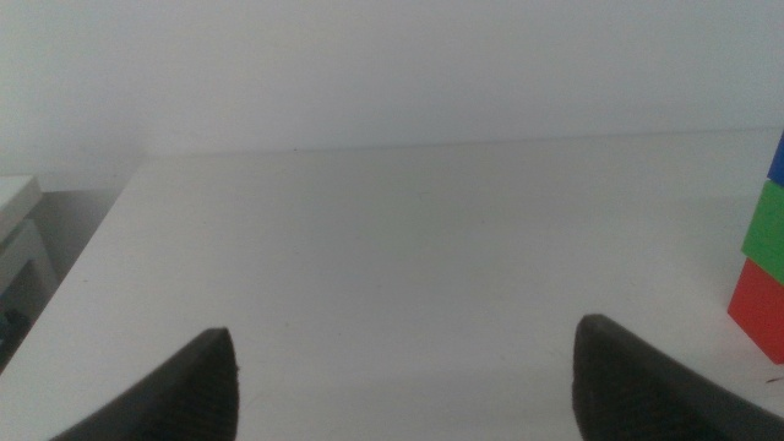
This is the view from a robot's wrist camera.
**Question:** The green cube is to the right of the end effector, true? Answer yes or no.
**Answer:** yes

